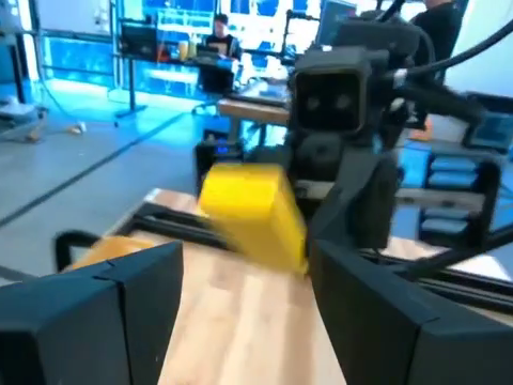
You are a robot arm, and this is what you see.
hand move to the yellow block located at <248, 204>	right 1mm / up 16mm / forward 3mm
